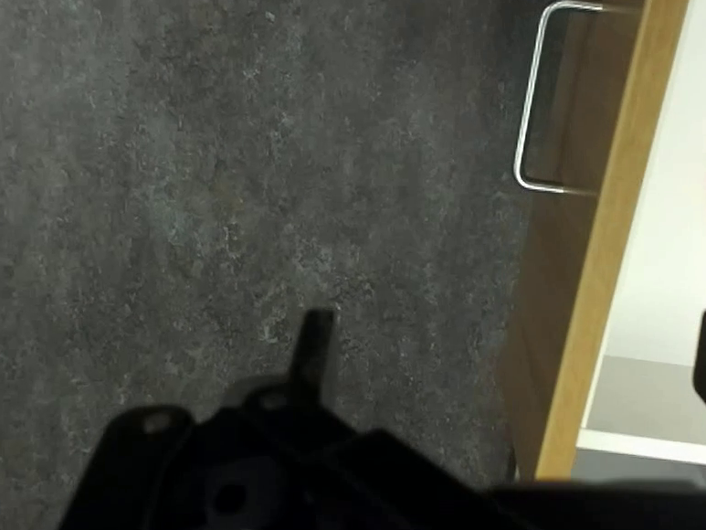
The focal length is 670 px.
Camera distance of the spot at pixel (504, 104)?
Around 112.8 cm
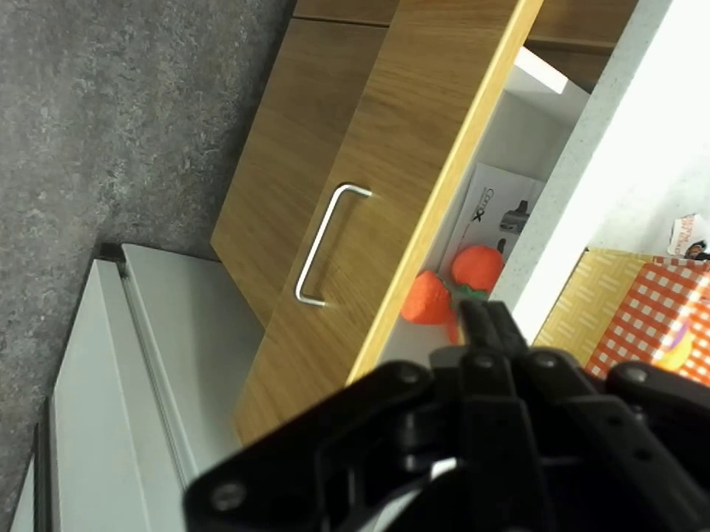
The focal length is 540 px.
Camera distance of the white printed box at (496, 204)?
Around 57.5 cm
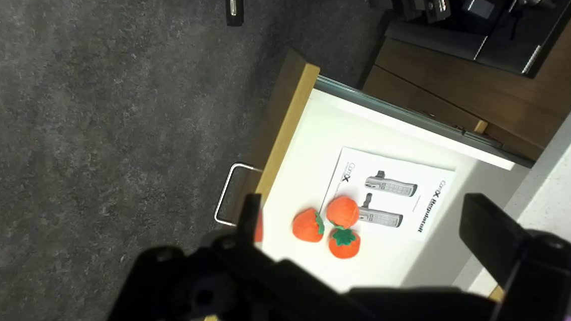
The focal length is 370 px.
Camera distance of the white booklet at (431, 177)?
Around 63.3 cm
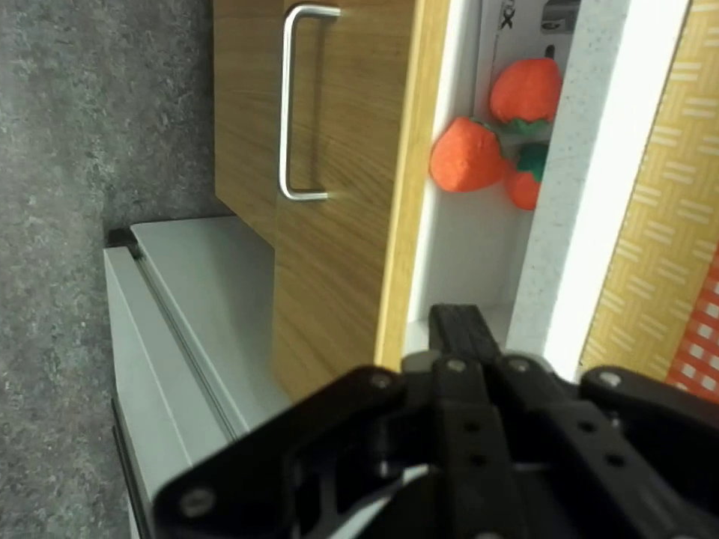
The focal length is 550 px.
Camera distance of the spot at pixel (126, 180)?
Around 101.3 cm
